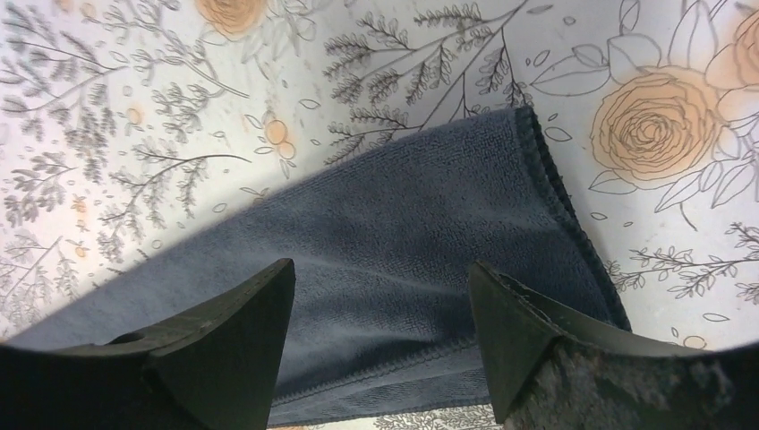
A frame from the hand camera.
Q: Along the line the hand is pointing, how far ahead of the fingertips does the dark grey-blue cloth towel at [449, 199] lie? Round it.
A: around 3 cm
Q: What forward advance puts the fingertips level with the floral-print covering at [180, 103]? Round it.
A: around 9 cm
